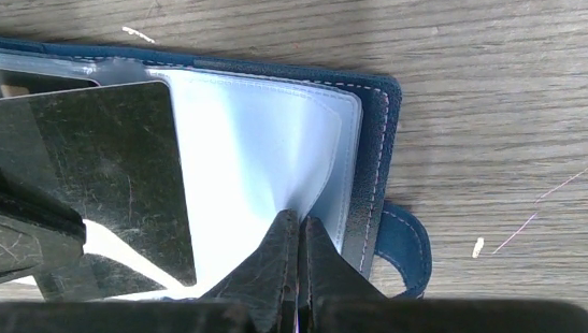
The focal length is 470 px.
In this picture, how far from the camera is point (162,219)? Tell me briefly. Approximately 15.5 cm.
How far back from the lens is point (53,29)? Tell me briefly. Maybe 13.8 cm.
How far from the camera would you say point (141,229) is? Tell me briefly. 15.6 cm.
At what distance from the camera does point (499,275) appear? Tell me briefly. About 15.6 cm from the camera.
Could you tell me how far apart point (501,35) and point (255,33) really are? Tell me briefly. 6.5 cm or so.
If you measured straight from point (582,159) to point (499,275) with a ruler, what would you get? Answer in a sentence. The distance is about 4.9 cm.
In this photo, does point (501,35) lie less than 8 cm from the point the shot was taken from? no
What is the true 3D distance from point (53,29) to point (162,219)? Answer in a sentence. They're about 6.6 cm apart.
